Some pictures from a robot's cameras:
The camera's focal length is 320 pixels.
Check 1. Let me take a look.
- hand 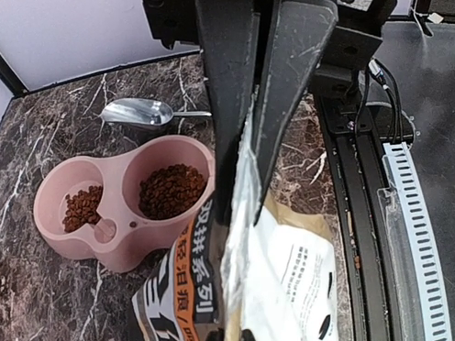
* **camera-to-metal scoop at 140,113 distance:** 18.7 inches
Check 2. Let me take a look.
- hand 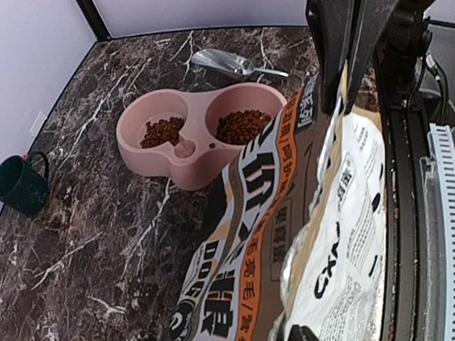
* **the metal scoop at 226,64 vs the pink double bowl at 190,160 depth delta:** 3.9 inches
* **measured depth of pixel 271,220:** 6.8 inches
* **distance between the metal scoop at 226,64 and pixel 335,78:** 16.9 inches
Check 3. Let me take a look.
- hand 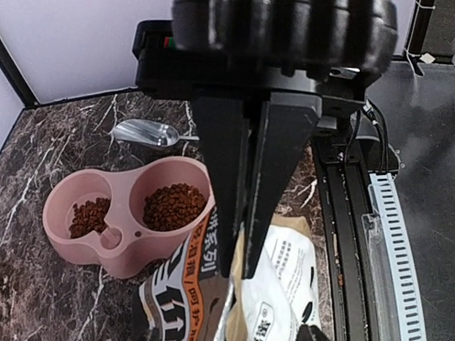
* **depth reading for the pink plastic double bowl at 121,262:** 15.9 inches
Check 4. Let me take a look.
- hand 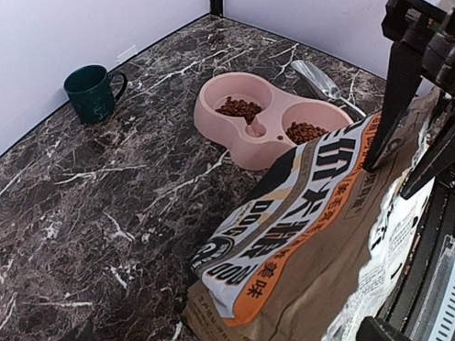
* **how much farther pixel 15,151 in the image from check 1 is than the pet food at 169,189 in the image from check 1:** 5.7 inches
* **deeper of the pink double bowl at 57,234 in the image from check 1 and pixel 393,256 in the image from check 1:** the pink double bowl at 57,234 in the image from check 1
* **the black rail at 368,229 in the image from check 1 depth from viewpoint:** 14.7 inches
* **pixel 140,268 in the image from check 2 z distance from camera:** 16.9 inches
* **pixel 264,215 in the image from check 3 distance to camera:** 4.8 inches
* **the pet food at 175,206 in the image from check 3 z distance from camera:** 18.0 inches
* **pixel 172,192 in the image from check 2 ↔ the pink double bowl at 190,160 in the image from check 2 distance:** 2.7 inches
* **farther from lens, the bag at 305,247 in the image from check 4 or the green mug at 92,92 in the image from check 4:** the green mug
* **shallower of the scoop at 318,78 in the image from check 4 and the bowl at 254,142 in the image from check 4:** the bowl
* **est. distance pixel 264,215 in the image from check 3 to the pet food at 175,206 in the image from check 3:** 13.8 inches
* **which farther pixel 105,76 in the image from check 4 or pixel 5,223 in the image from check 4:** pixel 105,76 in the image from check 4
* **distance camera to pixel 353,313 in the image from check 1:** 12.8 inches
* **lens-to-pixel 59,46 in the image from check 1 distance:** 25.1 inches
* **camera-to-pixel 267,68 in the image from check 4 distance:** 26.9 inches
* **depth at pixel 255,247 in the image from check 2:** 6.7 inches
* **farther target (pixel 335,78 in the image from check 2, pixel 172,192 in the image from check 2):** pixel 172,192 in the image from check 2
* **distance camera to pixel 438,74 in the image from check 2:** 19.2 inches
